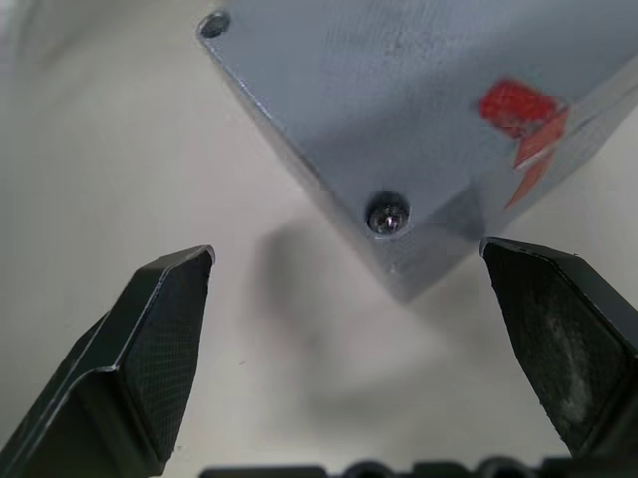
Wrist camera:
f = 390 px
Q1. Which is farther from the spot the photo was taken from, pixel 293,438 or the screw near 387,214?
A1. Pixel 293,438.

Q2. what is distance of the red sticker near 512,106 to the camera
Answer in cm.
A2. Roughly 7.0 cm.

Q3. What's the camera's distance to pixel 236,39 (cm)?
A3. Roughly 9.0 cm.

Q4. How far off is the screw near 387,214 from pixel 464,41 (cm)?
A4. Roughly 4.0 cm.

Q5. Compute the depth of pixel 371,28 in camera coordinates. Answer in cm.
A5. Roughly 8.3 cm.

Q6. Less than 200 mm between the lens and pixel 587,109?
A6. Yes.

